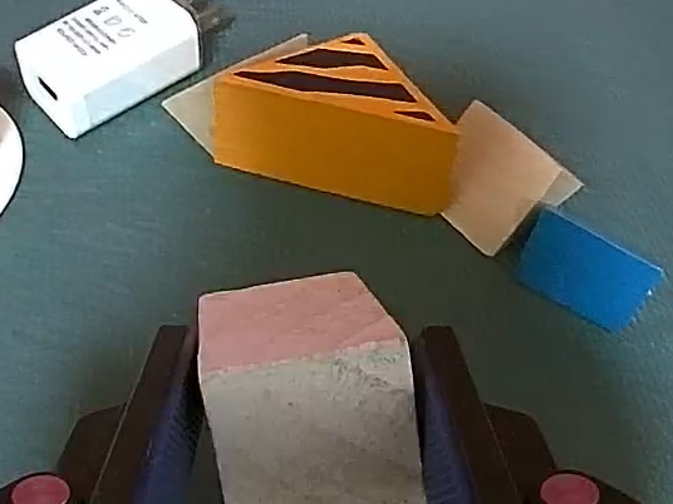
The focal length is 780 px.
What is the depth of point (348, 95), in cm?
17.5
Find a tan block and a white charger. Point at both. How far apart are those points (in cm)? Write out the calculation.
Tan block: at (504, 187), depth ≈ 18.2 cm
White charger: at (114, 68), depth ≈ 19.4 cm
Difference in the image plane ≈ 10.1 cm
Depth difference = 19.4 − 18.2 = 1.2 cm
Straight-line distance = √(difference in the image plane² + depth difference²) = √(10.1² + 1.2²) = 10.2 cm
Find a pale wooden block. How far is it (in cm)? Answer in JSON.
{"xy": [315, 450], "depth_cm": 10.7}
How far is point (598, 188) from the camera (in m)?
0.199
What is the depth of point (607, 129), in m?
0.216
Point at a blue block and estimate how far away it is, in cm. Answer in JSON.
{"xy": [592, 287], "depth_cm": 16.3}
